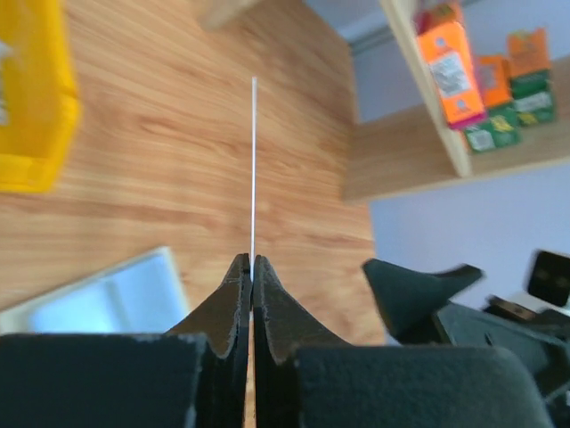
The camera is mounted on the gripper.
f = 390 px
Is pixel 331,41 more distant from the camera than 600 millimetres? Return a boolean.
True
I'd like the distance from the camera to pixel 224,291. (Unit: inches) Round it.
Roughly 4 inches.
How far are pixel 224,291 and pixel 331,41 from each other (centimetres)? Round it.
Roughly 80 centimetres.
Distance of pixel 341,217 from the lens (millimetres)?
Roughly 698 millimetres.
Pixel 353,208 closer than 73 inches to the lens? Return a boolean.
True
